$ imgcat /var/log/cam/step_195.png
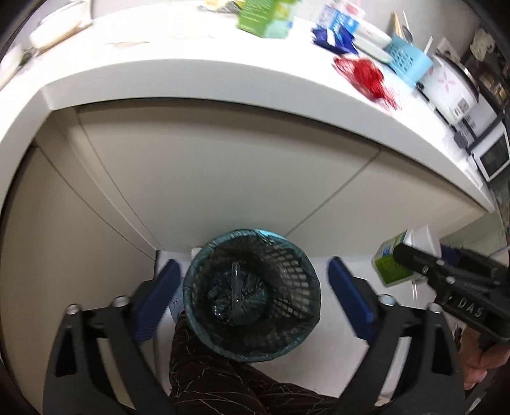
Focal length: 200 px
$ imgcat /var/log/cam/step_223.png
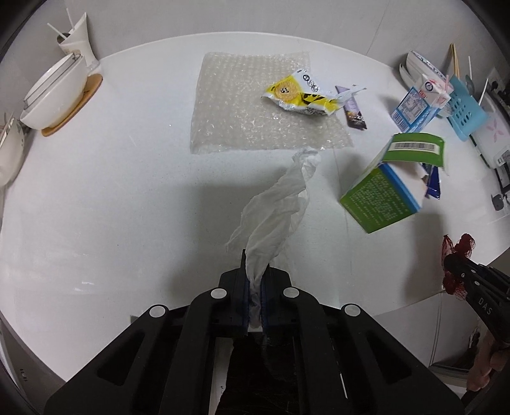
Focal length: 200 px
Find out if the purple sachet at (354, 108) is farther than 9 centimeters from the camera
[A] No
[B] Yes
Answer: B
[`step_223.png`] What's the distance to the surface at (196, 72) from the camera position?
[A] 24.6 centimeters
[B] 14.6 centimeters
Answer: A
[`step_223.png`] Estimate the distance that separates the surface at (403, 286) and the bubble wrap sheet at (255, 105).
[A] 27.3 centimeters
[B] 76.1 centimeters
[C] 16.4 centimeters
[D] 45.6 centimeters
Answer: A
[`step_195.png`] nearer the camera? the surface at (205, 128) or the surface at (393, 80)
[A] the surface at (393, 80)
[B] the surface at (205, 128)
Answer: B
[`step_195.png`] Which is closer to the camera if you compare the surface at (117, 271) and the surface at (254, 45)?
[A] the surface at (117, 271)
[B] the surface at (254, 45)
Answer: B
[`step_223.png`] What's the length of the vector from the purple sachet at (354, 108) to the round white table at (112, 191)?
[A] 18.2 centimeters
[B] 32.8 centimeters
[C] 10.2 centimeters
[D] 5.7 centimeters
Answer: B
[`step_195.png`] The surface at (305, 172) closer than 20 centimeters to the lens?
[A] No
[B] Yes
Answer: A
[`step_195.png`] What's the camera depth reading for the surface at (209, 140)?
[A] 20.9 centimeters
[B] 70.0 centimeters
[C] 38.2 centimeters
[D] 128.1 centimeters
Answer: A
